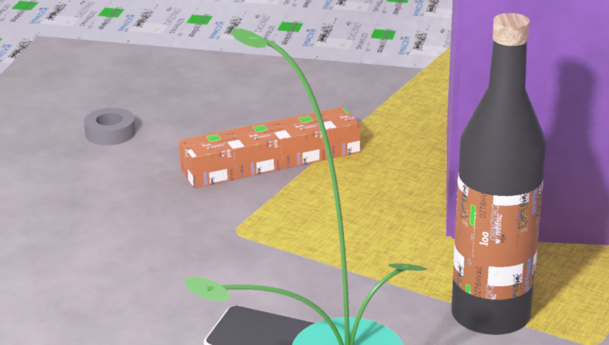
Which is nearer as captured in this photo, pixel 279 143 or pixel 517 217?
pixel 517 217

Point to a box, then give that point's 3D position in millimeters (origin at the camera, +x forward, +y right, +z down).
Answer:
(267, 146), at (1523, -41, -29)

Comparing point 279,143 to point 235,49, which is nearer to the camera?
point 279,143

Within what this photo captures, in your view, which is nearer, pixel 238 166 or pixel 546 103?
pixel 546 103

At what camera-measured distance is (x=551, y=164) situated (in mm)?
1362

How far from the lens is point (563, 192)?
1376mm

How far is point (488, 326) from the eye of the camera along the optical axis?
126.6 cm

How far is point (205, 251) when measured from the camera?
4.588ft

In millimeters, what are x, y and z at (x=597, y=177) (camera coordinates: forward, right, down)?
(1364, 294, 5)

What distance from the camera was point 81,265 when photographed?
1.378 m

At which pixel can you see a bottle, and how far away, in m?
(499, 194), 1.195 m

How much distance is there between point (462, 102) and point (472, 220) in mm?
161

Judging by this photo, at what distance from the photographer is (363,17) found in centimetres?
353.9

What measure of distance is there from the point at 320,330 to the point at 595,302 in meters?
0.320

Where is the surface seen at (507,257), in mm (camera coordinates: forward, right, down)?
(1228, 183, 77)

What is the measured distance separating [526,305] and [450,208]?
16.9 centimetres

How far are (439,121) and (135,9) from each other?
6.825 feet

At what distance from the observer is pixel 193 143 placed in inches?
59.77

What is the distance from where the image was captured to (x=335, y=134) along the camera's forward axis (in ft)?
5.090
